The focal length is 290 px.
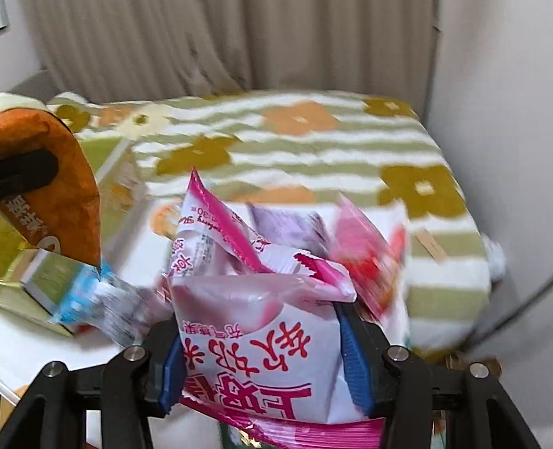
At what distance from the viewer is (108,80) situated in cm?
131.2

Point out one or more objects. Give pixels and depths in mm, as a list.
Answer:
- flowered striped cloth [309,148]: 904 mm

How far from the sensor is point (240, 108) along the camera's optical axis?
1.126 metres

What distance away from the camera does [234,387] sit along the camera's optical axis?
0.279 feet

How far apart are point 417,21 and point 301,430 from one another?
1.446 meters

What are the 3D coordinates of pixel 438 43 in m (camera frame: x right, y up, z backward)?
(0.736, 0.805, -0.955)

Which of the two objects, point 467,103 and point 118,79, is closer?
point 467,103

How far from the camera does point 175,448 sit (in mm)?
211

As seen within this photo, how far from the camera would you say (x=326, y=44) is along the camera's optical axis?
3.796 feet

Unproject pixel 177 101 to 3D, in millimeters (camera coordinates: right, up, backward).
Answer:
(-454, 572, -1199)

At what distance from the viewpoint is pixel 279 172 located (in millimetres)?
810

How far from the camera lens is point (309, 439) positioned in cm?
8.0

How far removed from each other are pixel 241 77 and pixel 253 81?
72 millimetres

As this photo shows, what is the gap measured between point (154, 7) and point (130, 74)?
447 millimetres

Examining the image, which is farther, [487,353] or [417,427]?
[487,353]

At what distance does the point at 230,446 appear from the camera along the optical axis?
0.708 ft

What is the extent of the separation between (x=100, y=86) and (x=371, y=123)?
148.4cm

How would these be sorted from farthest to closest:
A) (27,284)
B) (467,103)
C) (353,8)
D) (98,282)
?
1. (353,8)
2. (467,103)
3. (98,282)
4. (27,284)
